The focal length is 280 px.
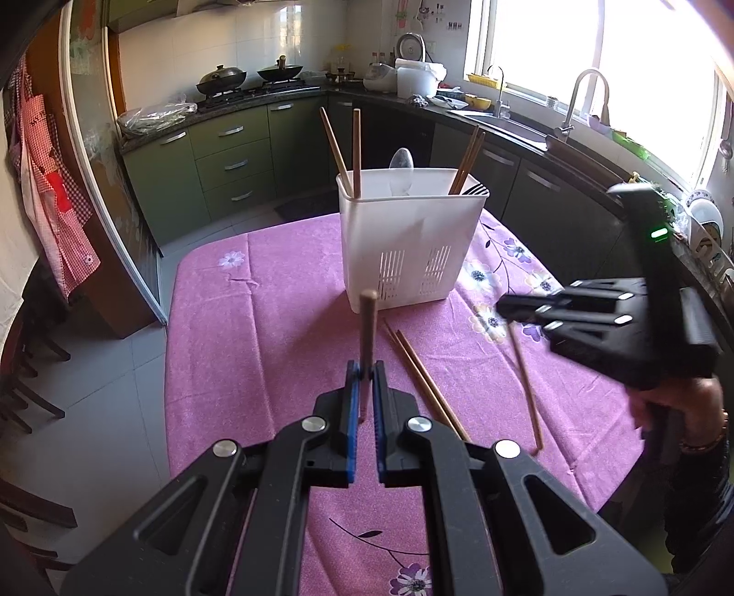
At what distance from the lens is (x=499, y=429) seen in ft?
0.818

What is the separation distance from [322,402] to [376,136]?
148.5 cm

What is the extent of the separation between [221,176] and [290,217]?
1.749 ft

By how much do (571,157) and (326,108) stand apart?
4.770 feet

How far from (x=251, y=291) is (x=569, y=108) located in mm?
1335

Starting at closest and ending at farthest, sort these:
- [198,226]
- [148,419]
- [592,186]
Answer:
[592,186], [148,419], [198,226]

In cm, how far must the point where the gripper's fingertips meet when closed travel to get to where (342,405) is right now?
3.8

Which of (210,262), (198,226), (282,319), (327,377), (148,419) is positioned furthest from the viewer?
(198,226)

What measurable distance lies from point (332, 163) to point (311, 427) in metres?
1.982

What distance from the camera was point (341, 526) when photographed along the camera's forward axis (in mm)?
188

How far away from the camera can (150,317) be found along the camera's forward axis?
111.9cm

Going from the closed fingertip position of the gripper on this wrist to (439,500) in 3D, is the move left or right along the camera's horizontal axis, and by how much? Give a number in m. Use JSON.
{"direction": "right", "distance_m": 0.018}

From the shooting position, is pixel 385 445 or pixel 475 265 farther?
pixel 475 265

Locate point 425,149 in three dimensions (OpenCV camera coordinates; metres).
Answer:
(0.265, -0.655, 1.073)

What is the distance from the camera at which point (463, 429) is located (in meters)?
0.247

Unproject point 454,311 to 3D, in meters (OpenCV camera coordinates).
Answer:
(0.117, 0.014, 0.352)

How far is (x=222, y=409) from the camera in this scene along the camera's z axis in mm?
256

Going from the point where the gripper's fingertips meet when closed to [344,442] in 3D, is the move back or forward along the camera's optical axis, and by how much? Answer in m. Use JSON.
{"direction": "back", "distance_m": 0.057}

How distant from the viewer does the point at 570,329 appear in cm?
14.2

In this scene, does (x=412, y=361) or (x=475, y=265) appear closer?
(x=412, y=361)

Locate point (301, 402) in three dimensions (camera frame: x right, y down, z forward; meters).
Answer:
(-0.063, 0.103, 0.269)

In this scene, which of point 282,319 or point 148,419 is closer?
point 282,319

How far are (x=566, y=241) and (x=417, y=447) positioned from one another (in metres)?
0.950

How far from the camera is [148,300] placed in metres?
1.023

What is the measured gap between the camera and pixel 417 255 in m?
0.287

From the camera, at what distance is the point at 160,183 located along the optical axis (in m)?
1.189

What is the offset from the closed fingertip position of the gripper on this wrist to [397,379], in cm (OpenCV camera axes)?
(3.6, 4.8, 16.0)
